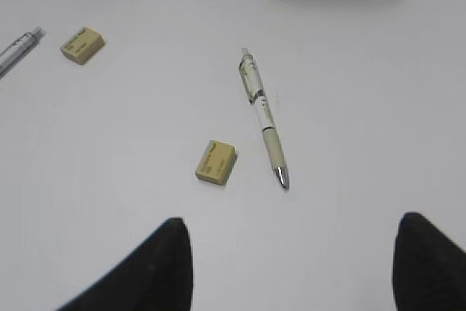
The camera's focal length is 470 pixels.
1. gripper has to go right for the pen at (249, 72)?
No
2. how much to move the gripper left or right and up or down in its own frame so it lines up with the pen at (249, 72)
Left: 1.3 inches and down: 1.4 inches
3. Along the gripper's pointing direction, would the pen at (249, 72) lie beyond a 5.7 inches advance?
Yes
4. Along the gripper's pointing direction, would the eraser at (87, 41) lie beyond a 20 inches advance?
No
